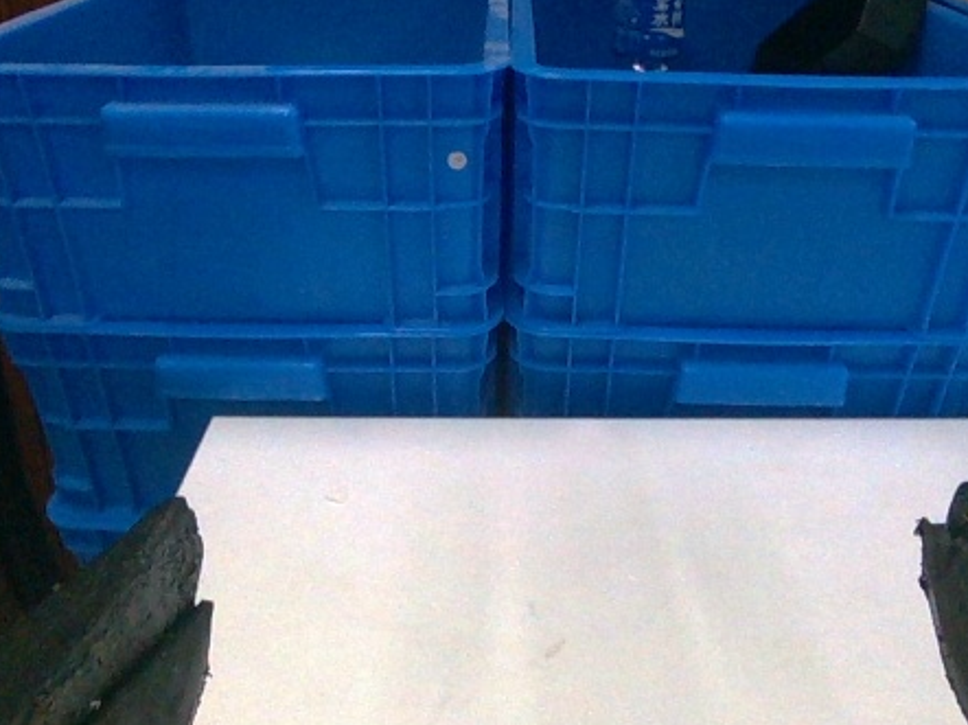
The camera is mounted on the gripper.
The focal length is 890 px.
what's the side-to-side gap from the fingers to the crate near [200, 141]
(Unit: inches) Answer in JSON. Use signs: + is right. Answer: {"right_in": -6.3}
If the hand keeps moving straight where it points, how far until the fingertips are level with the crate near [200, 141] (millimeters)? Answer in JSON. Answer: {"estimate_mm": 370}
